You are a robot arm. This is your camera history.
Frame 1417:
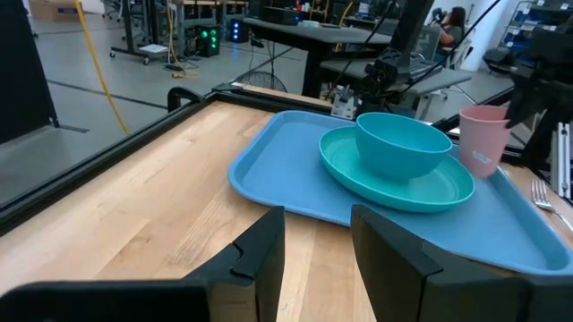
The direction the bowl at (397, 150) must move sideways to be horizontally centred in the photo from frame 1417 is left.
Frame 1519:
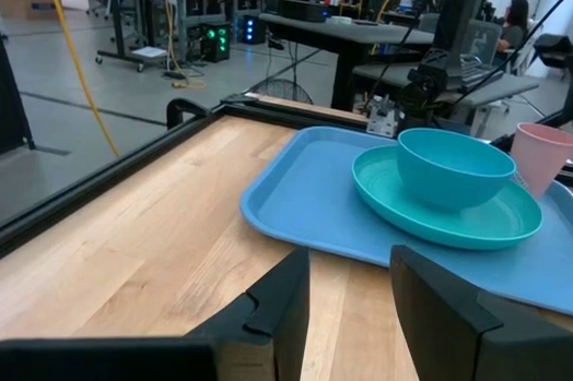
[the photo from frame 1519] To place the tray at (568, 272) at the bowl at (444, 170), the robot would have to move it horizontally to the left in the image.
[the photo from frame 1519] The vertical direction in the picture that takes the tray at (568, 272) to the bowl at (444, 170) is up.
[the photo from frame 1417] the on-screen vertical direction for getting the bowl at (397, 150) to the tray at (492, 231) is down
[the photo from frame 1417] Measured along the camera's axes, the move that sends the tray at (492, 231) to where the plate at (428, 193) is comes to 6.8 cm left, 4.8 cm up and 5.1 cm forward.
